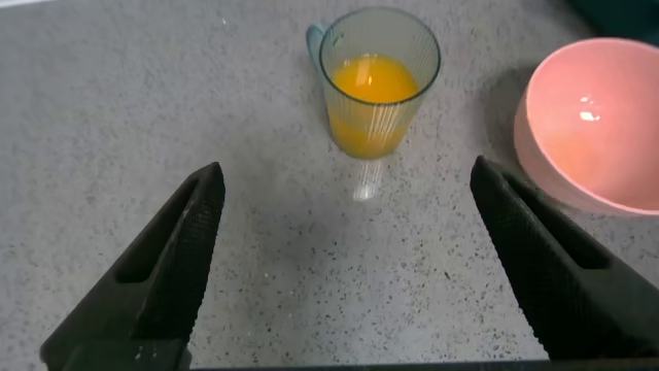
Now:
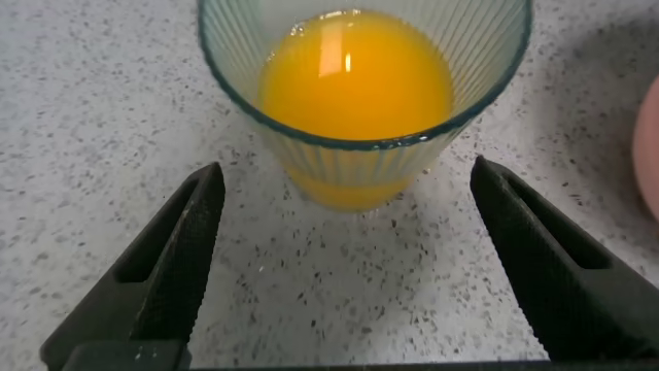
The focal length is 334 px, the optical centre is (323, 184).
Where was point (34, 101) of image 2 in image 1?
[181, 90]
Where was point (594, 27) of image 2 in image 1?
[510, 67]
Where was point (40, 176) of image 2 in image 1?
[186, 133]
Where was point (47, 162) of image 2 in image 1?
[190, 125]
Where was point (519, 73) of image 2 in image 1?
[465, 91]
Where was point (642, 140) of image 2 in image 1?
[514, 127]
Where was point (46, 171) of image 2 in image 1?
[190, 130]
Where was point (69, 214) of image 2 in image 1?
[204, 154]
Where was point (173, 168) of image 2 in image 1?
[264, 132]
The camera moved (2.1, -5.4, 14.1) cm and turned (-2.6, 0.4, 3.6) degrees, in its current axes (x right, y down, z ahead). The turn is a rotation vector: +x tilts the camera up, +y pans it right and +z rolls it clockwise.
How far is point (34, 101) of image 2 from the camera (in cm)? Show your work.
In image 1: (181, 90)
Lens distortion: small
Corrected for the turn = (181, 90) rotated by (2.6, -0.4, -3.6) degrees = (170, 83)
Parallax in x = 170 - 34 = 136 px
Pixels from centre = 170 - 323 = -153 px
Depth = (focal length × move right - pixels from centre × move ahead) / parallax = (334 × 2.1 - (-153) × 14.1) / 136 = (701.4 - (-2157.3)) / 136 = 2858.7 / 136 = 21.0 cm
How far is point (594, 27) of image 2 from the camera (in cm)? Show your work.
In image 1: (510, 67)
Lens distortion: small
Corrected for the turn = (510, 67) rotated by (2.6, -0.4, -3.6) degrees = (502, 38)
Parallax in x = 502 - 594 = -92 px
Pixels from centre = 502 - 323 = 179 px
Depth = (focal length × move right - pixels from centre × move ahead) / parallax = (334 × 2.1 - 179 × 14.1) / (-92) = (701.4 - 2523.9) / (-92) = -1822.5 / (-92) = 19.8 cm
